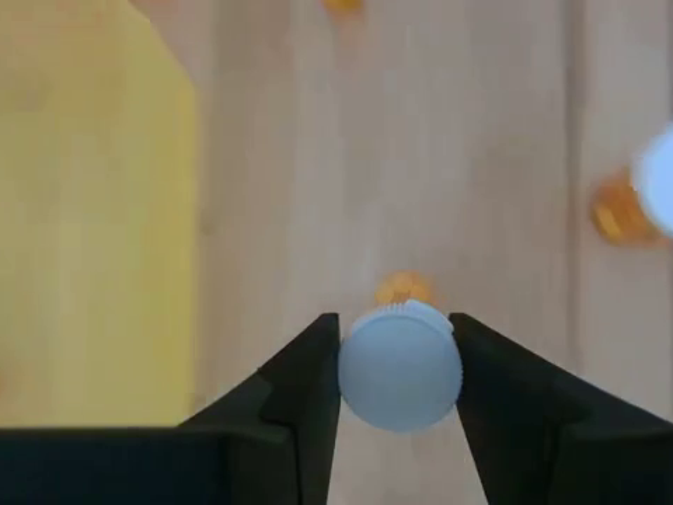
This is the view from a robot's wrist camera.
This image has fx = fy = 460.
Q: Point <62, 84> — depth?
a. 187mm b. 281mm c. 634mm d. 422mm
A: b. 281mm
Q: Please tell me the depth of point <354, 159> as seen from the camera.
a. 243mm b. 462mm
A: a. 243mm
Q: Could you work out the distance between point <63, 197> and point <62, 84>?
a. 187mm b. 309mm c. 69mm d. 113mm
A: c. 69mm
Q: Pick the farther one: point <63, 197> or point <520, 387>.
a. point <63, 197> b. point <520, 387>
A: a. point <63, 197>
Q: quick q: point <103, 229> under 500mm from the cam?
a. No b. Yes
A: b. Yes
